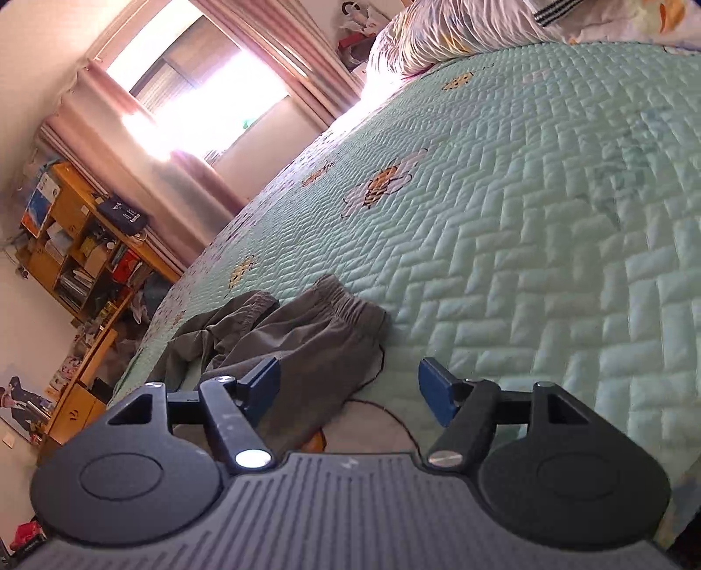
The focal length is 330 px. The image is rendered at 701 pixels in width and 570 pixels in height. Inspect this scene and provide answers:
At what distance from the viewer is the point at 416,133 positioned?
0.455m

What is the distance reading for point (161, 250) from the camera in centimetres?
224.6

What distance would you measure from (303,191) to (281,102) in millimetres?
1962

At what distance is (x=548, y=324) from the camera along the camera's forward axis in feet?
0.417

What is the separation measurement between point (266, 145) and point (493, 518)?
266.5 cm

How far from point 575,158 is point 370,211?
23.1 cm

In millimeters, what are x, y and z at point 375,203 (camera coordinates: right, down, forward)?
(26, -94, 368)

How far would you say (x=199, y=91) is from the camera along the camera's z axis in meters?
2.546

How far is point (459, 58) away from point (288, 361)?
2.870 ft

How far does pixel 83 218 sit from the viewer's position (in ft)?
5.962

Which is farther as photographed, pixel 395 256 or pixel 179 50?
pixel 179 50

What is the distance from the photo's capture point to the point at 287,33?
6.103 ft

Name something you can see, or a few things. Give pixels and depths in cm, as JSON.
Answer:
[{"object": "trousers", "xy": [306, 337], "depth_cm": 20.8}]

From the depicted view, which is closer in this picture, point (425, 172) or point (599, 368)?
point (599, 368)

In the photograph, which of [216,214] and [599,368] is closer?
[599,368]

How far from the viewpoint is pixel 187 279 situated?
4.573 ft

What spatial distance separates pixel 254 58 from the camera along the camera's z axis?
194.6cm

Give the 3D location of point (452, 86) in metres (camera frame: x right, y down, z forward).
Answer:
(0.190, -0.378, 0.520)
